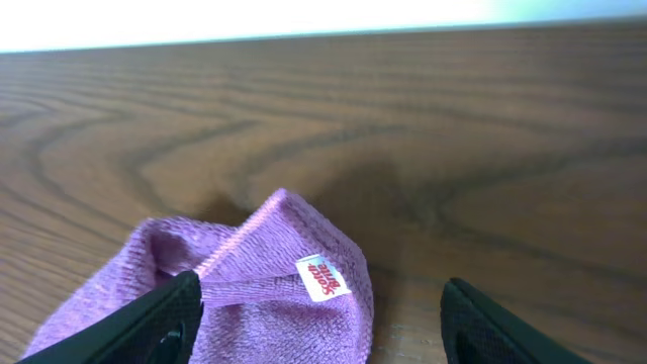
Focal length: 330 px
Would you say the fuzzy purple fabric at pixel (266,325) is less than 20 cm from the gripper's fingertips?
yes
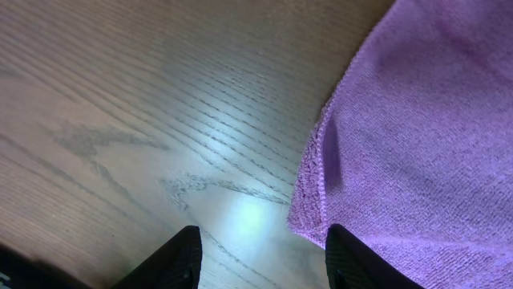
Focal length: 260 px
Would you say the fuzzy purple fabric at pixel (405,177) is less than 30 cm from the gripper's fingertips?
yes
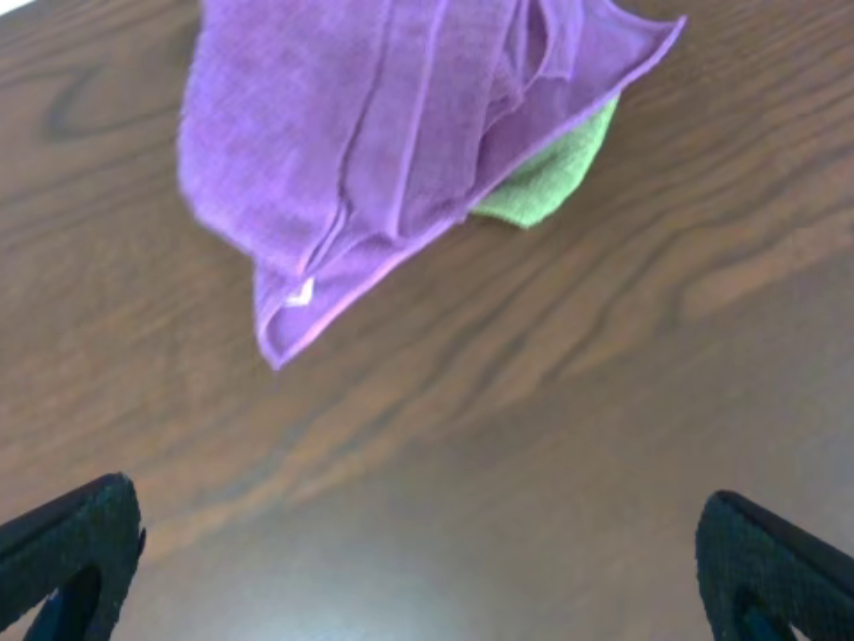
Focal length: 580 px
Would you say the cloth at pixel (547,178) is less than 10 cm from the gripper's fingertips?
no
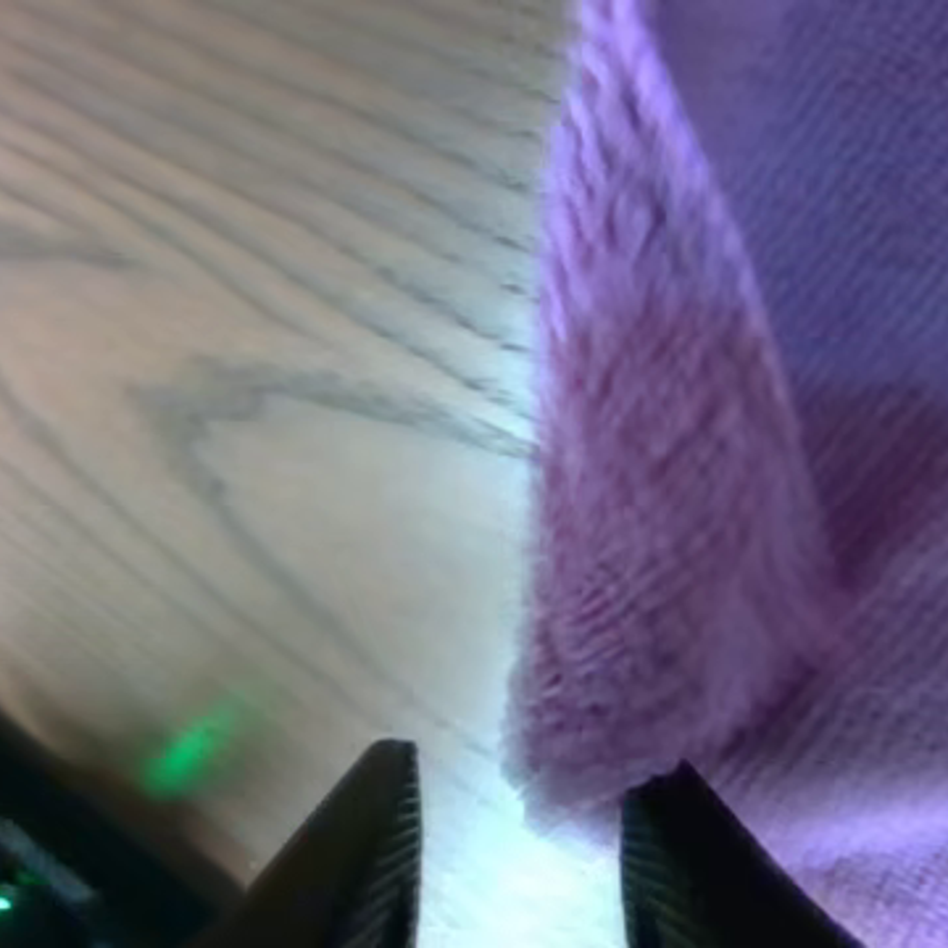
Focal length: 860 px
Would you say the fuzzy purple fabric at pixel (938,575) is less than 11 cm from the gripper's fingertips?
yes
